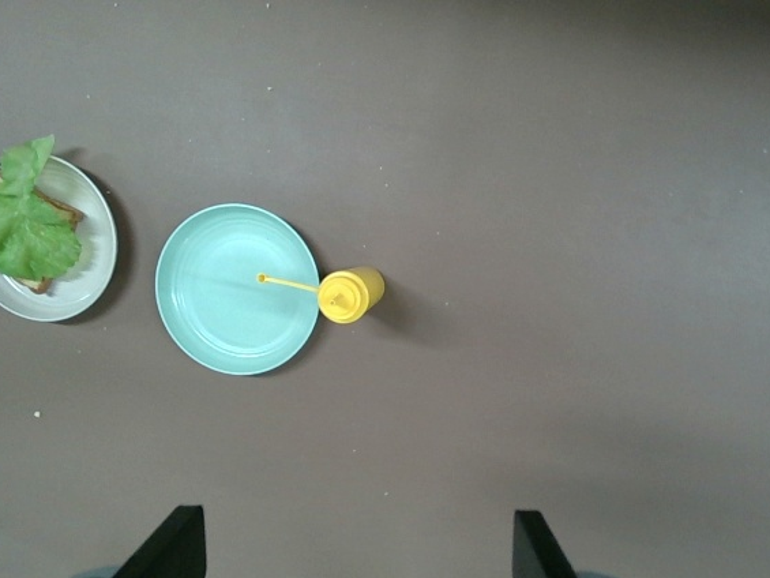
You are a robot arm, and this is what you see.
Which half of the photo would a careless crop have to discard to lose the lettuce, left or right?
left

If the robot turns its camera a little to the left, does the lettuce move toward the middle of the view?
yes

